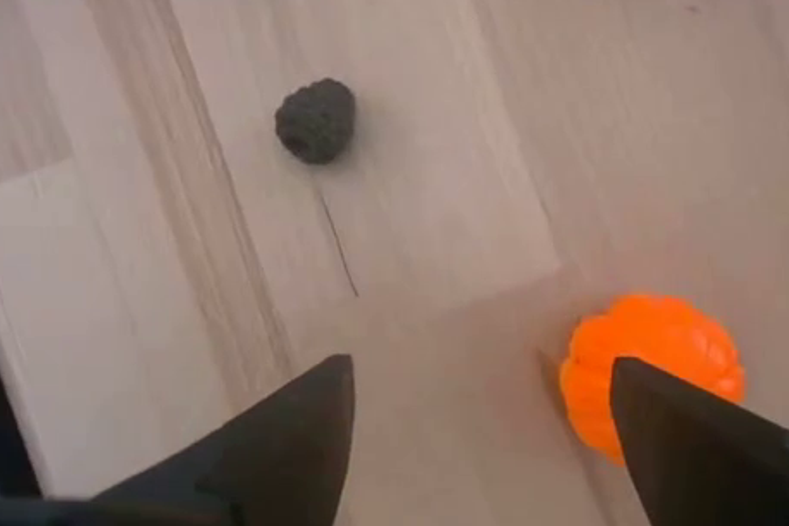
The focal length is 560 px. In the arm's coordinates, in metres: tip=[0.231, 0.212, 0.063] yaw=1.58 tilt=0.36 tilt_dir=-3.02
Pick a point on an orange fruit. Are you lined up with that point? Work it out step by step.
Orange fruit: at (662, 330)
Spot straight below the gripper: (484, 341)
Gap right in the picture: about 0.049 m
Gap up in the picture: about 0.006 m
Picture right, in the arm's axes = (cos(yaw), sin(yaw)) = (cos(1.58), sin(1.58)) = (-0.009, 1.000)
Picture up, in the arm's axes = (-sin(yaw), cos(yaw)) = (-1.000, -0.009)
Move = gap right * picture right + gap up * picture up = 0.049 * (-0.009, 1.000) + 0.006 * (-1.000, -0.009) = (-0.006, 0.049) m
New position = tip + move = (0.231, 0.212) + (-0.006, 0.049) = (0.225, 0.261) m
Distance to move = sqrt((-0.006)^2 + 0.049^2) = 0.049 m
Lined up (within 0.02 m)? 0.049 >= 0.02, so no
